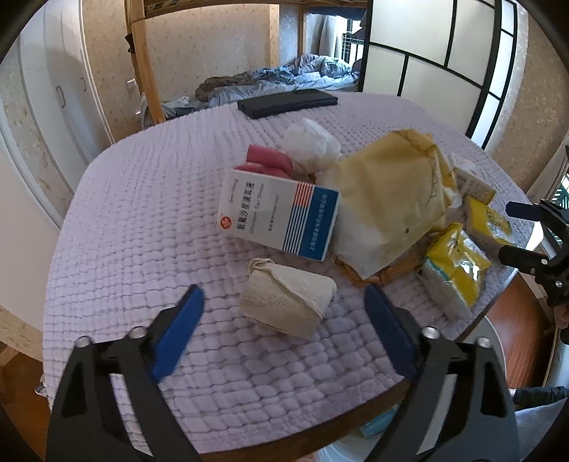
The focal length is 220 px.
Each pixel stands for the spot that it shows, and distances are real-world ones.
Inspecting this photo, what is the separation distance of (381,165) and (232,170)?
0.095m

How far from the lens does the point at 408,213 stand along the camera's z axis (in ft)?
0.370

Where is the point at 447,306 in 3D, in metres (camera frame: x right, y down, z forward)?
(0.107, 0.047, 0.104)

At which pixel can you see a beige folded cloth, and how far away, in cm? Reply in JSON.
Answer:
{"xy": [288, 302], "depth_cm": 9.7}

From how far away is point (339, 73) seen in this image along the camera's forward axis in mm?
1656

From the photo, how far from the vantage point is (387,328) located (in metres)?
0.080

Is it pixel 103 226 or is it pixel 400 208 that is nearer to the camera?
pixel 400 208

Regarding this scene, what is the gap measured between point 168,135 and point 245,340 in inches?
11.48

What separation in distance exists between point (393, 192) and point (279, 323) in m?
0.099

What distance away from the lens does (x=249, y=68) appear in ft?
6.897

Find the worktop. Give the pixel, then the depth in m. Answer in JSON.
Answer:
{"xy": [135, 220], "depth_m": 0.165}

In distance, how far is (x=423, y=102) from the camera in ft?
2.697

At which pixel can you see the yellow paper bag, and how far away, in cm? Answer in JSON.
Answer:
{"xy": [388, 203], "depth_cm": 11.9}

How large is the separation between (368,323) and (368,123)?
0.907 feet

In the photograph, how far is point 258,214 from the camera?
12.4 cm

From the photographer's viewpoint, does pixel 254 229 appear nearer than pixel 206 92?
Yes

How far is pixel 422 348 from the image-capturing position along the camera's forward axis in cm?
6.0

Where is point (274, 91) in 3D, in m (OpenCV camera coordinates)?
(-0.047, -0.986, 1.290)

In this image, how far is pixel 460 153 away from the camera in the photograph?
0.804 ft

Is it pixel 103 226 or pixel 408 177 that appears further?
pixel 103 226
